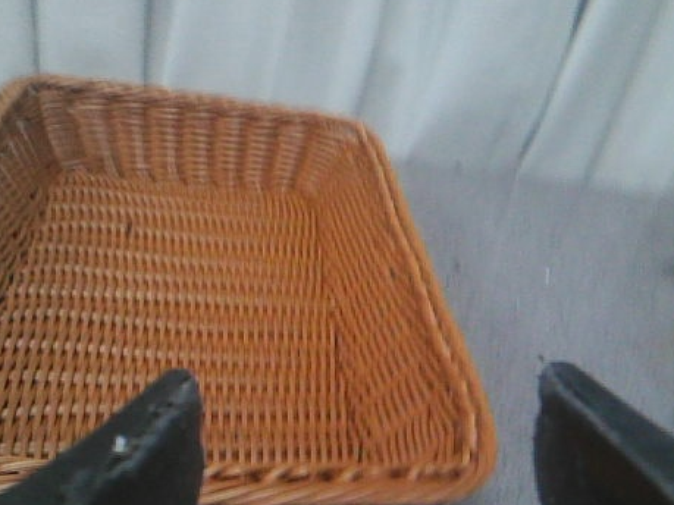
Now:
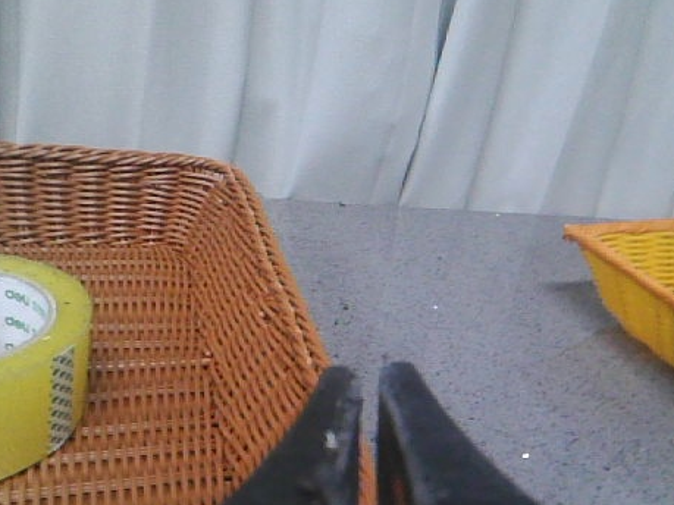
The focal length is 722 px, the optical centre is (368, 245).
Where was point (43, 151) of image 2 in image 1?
[194, 98]
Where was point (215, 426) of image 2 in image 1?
[339, 368]
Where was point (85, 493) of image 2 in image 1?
[226, 414]
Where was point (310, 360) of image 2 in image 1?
[434, 318]
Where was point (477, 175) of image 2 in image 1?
[600, 144]
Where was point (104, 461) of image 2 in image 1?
[241, 387]
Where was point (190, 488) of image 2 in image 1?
[316, 420]
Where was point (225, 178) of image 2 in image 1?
[358, 137]
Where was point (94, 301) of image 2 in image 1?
[231, 241]
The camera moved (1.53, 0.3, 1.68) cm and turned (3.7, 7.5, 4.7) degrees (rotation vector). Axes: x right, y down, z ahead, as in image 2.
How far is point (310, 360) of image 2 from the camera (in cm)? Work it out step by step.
Same point in image 1: (434, 318)
Lens distortion: small
With the camera's turn undone = (434, 318) rotated by (-3.7, -7.5, -4.7) degrees = (347, 363)
Shift in x = 347 - 310 = 37 px
Pixels from centre = 347 - 368 = -21 px
Depth = (focal length · move right - pixels from centre · move ahead) / shift = (722 · 1.53 - (-21) · 1.68) / 37 = (1104.66 - (-35.28)) / 37 = 1139.94 / 37 = 30.8 cm
